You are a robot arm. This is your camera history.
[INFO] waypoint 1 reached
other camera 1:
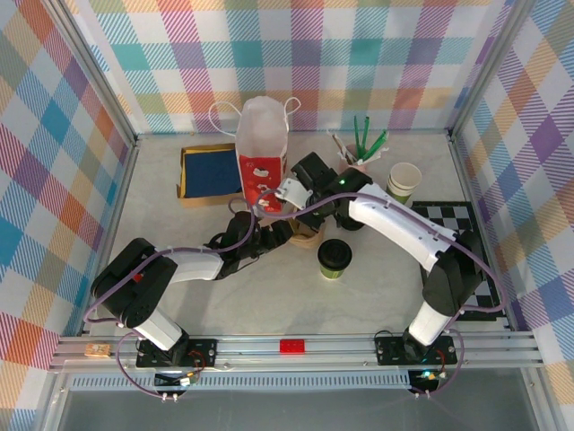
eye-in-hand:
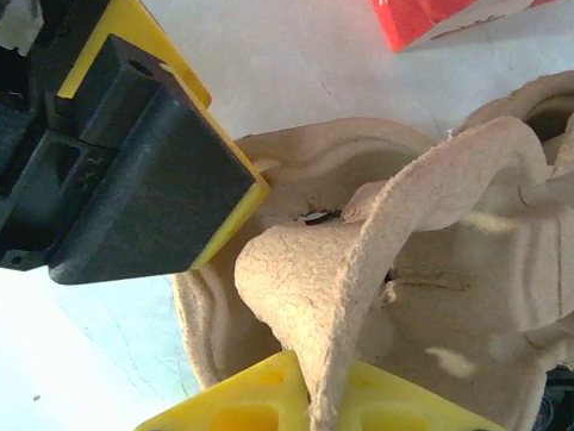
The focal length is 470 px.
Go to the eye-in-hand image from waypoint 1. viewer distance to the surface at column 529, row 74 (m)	0.272
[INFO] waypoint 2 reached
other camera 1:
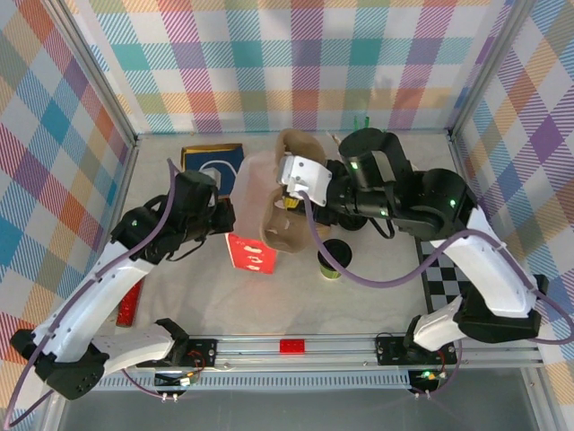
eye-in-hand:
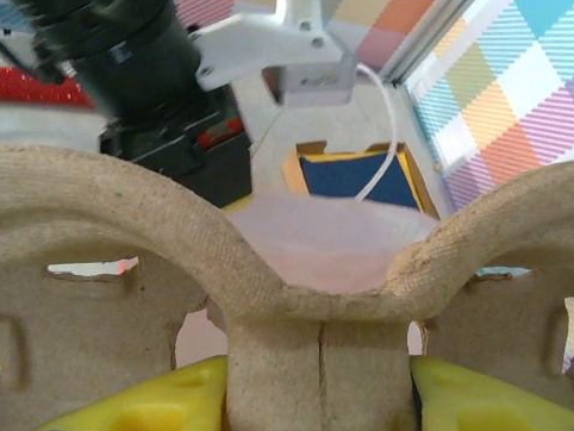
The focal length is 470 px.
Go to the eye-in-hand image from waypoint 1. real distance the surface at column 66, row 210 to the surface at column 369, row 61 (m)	0.193
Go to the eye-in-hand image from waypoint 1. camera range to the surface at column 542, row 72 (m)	0.273
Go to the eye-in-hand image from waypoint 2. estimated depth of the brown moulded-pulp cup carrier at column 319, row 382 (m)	0.073
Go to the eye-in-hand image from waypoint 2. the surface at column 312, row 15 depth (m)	0.238
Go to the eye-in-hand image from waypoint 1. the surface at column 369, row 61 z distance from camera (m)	0.258
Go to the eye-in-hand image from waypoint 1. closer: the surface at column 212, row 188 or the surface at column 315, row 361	surface at column 315, row 361
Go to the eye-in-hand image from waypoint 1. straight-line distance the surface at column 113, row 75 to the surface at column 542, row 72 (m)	0.264
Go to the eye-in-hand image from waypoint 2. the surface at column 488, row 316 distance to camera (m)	0.098
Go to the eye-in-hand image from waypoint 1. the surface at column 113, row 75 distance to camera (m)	0.102
